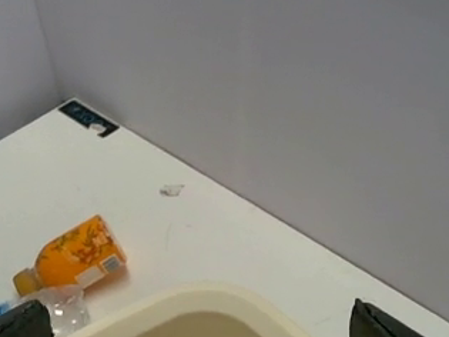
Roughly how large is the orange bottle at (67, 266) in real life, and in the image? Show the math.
Actual span ≈ 11.7 cm
Opposite edges: (20, 294), (114, 239)
Span in the image = √((114 − 20)² + (294 − 239)²) = 109 px
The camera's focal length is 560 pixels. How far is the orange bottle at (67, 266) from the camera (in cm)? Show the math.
Distance = focal length × actual span ÷ span in the image = 560 × 11.7 ÷ 109 = 60.1 cm
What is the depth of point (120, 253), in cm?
60.7
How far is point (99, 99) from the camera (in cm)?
83.4
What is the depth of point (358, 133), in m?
0.540
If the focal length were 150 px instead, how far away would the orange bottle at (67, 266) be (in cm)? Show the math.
Distance = focal length × actual span ÷ span in the image = 150 × 11.7 ÷ 109 = 16.1 cm
